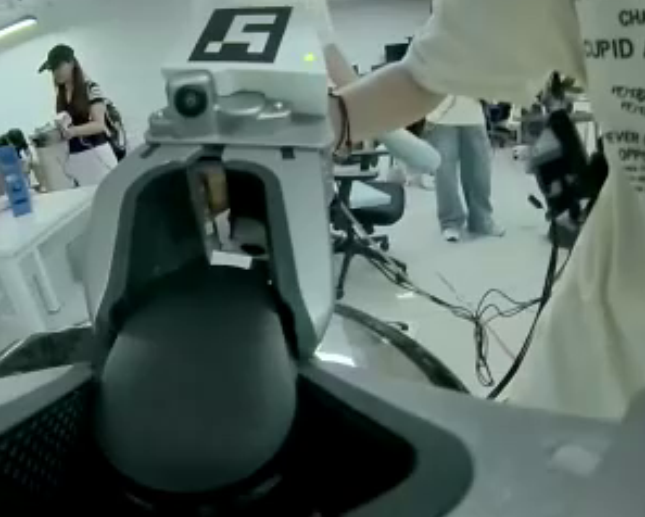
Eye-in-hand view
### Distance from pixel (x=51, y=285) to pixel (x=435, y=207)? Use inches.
116 inches

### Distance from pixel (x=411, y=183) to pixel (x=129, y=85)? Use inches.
137 inches

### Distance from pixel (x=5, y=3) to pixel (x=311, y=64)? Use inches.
192 inches

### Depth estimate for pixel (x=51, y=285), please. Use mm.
1509 millimeters

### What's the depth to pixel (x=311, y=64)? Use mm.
148 millimeters

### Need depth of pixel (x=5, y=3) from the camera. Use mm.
1878 millimeters

